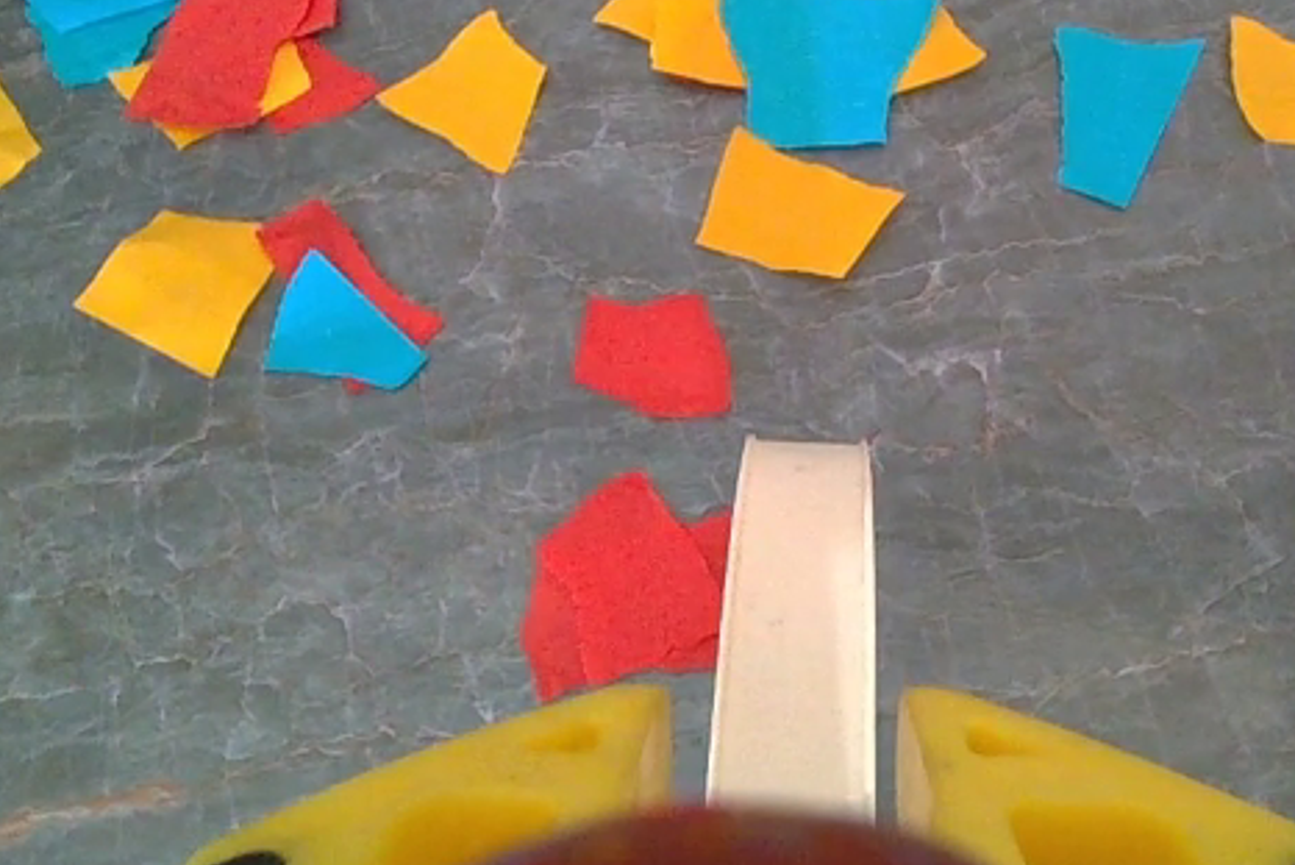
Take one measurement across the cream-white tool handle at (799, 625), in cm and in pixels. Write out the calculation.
Actual span ≈ 2.2 cm
Opposite edges: (725, 620), (874, 631)
Span in the image = √((874 - 725)² + (631 - 620)²) = 149 px
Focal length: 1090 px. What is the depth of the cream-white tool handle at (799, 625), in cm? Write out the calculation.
Distance = focal length × actual span / span in the image = 1090 × 2.2 / 149 = 16.1 cm
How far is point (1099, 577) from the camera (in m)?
0.28
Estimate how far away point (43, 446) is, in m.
0.30
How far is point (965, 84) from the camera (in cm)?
35.1
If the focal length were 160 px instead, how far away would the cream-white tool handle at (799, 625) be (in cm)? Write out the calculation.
Distance = focal length × actual span / span in the image = 160 × 2.2 / 149 = 2.4 cm
